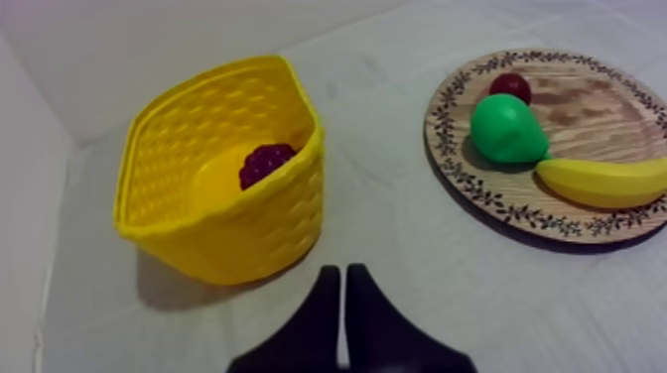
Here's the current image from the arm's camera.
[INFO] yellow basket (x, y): (212,213)
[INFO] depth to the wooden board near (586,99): 39.6 cm
